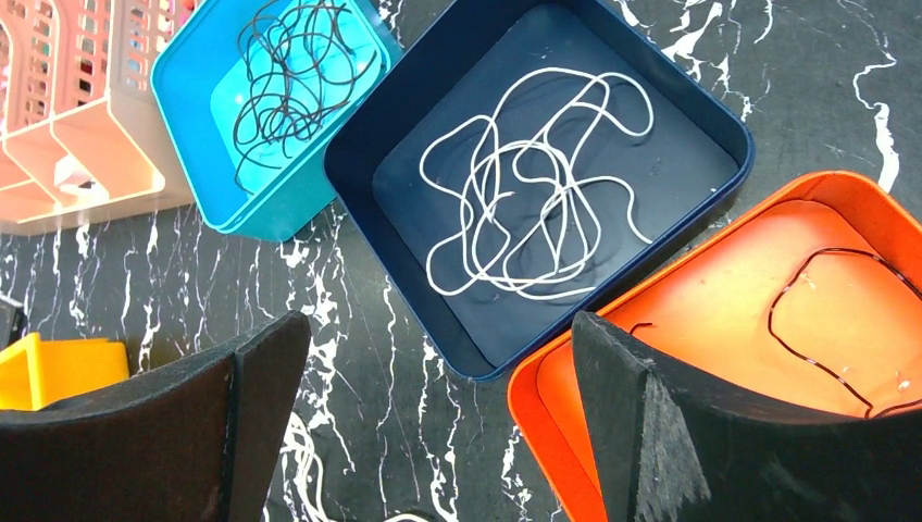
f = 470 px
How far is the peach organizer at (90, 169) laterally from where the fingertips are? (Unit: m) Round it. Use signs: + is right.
-0.32
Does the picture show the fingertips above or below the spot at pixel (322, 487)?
above
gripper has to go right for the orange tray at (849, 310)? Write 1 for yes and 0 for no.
1
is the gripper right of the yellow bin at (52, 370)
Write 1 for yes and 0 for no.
1
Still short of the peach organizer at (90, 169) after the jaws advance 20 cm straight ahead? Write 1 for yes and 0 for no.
1
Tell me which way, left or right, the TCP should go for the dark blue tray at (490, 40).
right
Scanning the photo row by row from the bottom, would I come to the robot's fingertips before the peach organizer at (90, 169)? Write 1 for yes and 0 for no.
1
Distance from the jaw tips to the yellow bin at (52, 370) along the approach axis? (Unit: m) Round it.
0.11
